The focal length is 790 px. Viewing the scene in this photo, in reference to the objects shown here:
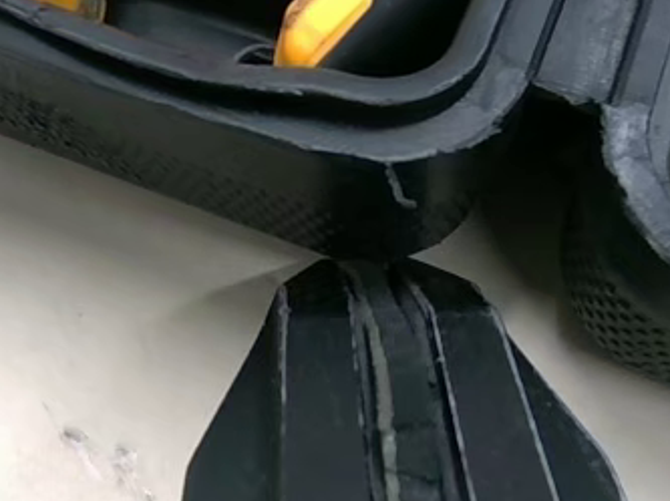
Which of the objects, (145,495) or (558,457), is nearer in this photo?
(558,457)

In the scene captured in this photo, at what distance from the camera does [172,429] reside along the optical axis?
0.295 ft

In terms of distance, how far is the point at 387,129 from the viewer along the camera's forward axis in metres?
0.071

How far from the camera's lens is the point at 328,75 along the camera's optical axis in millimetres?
71

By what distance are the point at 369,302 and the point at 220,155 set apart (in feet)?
0.069

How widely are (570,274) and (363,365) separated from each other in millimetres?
33

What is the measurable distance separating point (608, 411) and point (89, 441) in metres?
0.060

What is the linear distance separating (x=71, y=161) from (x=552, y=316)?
0.066m

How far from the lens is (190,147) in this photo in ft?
0.262

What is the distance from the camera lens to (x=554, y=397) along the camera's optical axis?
0.065 metres

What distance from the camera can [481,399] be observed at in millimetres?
63

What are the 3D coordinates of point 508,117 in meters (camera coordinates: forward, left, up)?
(0.073, -0.016, 0.012)

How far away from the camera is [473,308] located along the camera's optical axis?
0.071 m

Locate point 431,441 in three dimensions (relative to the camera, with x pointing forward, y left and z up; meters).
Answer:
(0.060, -0.007, -0.015)

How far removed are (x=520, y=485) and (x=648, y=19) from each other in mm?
50

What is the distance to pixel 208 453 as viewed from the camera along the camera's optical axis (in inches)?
2.42

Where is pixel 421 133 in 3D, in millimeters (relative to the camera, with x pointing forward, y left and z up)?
(71, -8, 10)

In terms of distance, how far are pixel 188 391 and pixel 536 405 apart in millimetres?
44

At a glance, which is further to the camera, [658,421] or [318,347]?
[658,421]

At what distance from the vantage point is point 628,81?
7.6 centimetres
